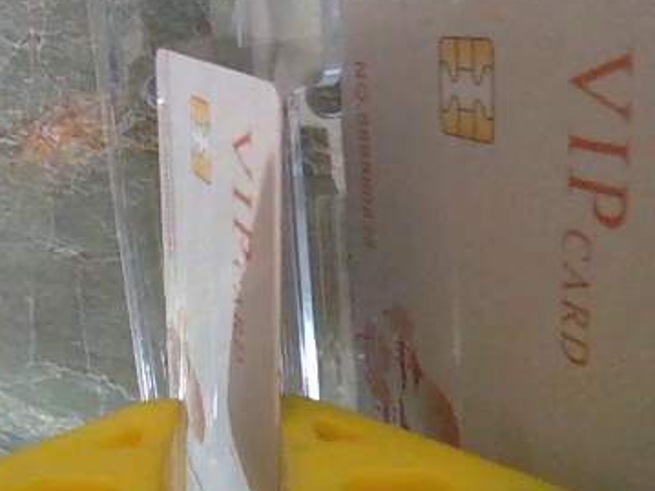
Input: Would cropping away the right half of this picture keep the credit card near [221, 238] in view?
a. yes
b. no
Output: a. yes
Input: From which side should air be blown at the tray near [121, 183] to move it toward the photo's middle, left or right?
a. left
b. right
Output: a. left
